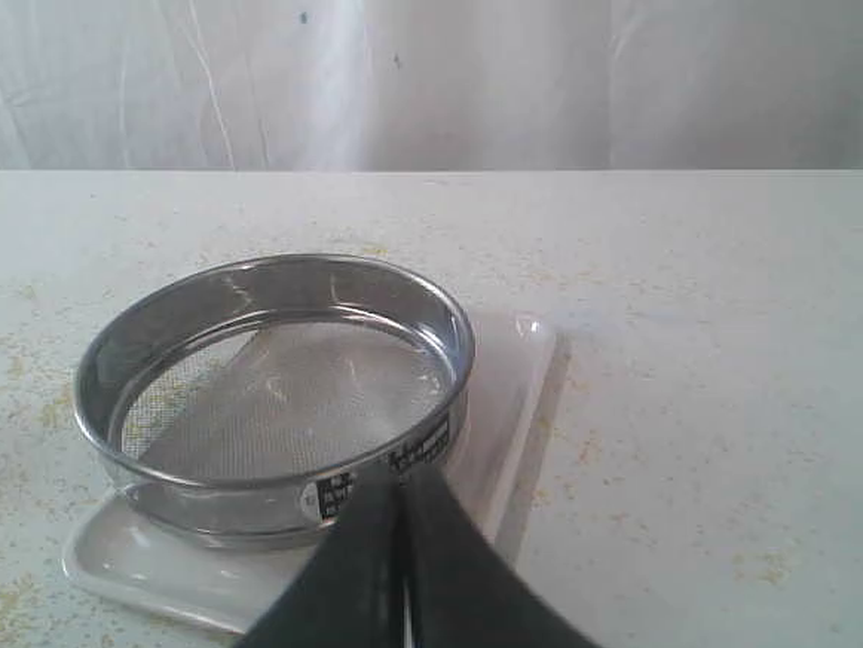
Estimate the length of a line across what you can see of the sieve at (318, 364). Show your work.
Real size ≈ 19.8 cm
Opposite edges: (114, 484), (444, 291)
Apparent size = √((444 − 114)² + (484 − 291)²) = 382 px
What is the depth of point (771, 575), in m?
0.301
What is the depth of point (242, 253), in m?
0.623
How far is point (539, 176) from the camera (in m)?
0.699
